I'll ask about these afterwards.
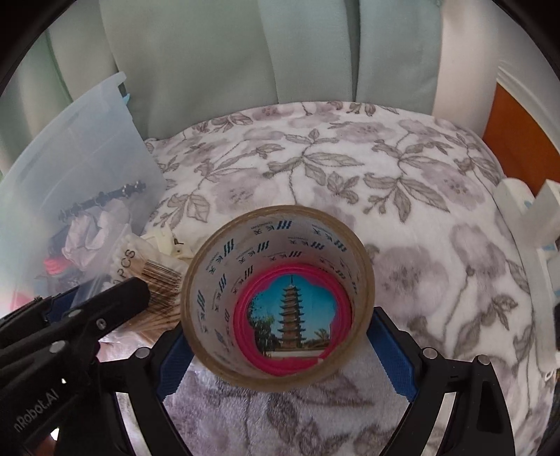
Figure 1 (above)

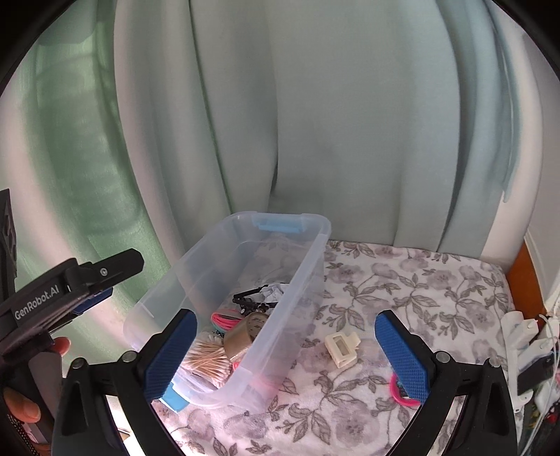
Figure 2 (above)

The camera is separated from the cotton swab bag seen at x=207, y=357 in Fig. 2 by 10.8 in.
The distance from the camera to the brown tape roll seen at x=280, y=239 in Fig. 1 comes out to 4.9 in.
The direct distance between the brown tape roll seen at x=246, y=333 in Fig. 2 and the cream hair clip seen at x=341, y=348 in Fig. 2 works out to 5.8 in.
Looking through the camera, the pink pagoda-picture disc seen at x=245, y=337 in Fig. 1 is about 4.9 in away.
